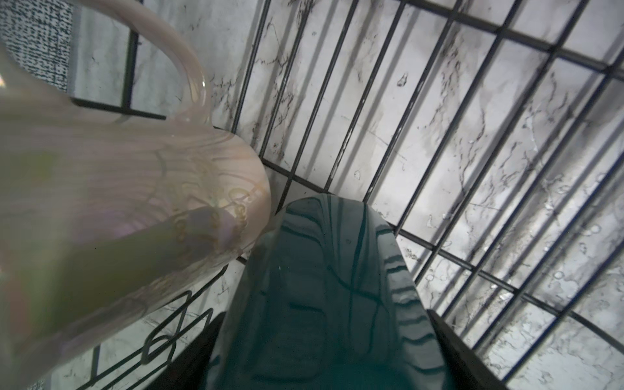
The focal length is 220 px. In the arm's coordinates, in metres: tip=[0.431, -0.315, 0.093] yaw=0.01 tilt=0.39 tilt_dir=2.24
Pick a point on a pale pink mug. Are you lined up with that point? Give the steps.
Pale pink mug: at (118, 188)
Where the gripper would land: (342, 252)
Gap right in the picture ≈ -0.057 m
Gap up in the picture ≈ 0.058 m
Picture right, in the arm's axes = (cos(yaw), sin(yaw)) = (cos(0.01), sin(0.01)) = (1.000, 0.010)
Picture up, in the arm's axes = (-sin(yaw), cos(yaw)) = (-0.010, 1.000)
Move = gap right × picture right + gap up × picture up = -0.057 × (1.000, 0.010) + 0.058 × (-0.010, 1.000) = (-0.058, 0.057) m
New position = tip + move = (0.431, -0.315) + (-0.058, 0.057) = (0.373, -0.258) m
Distance to move = √((-0.058)² + 0.057²) = 0.081 m
Lined up (within 0.02 m)? 0.081 ≥ 0.02, so no
